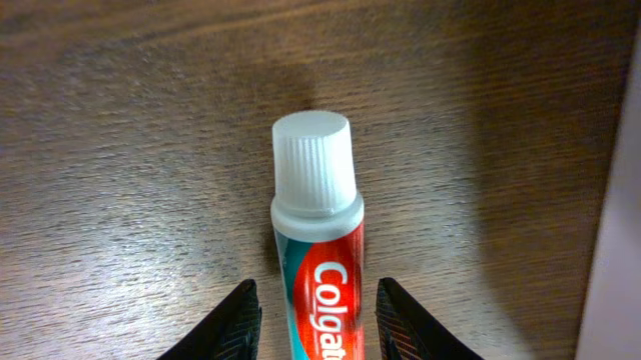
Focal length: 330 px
distance from the spot at (404, 166) to the tube at (318, 251)? Tell me briefly. About 1.4 inches apart.
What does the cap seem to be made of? The cap seems to be made of plastic.
How much is the distance from the spot at (592, 217) to the spot at (199, 19)? Answer in a sentence. It's about 4.8 inches.
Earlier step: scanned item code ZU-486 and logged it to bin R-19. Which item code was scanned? The scanned item code was ZU-486.
Distance of the spot at (327, 325) from the lens? Answer in a sentence. The depth is 3.0 inches.
Compare the spot at (592, 217) with the tube at (318, 251): which one is closer to the camera? Tell me briefly. The tube at (318, 251).
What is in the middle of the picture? It is a Colgate toothpaste tube with a white cap.
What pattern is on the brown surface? wood grain
